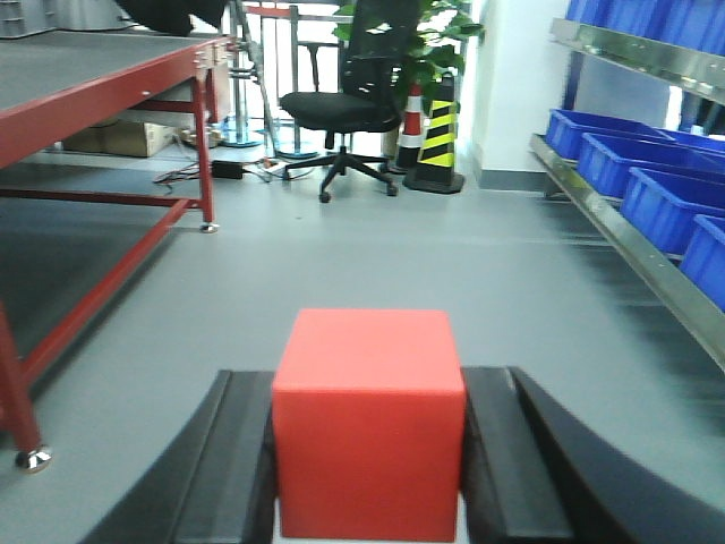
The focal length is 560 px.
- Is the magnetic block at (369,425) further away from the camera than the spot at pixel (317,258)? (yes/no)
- No
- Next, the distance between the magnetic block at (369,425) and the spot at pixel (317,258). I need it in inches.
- About 87.9 in, straight-line.
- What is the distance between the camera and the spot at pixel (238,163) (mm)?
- Close to 3160 mm.
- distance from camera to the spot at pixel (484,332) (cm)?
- Around 187.4 cm.
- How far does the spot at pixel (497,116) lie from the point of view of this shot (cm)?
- The depth is 297.9 cm.
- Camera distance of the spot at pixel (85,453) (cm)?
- Approximately 135.2 cm.
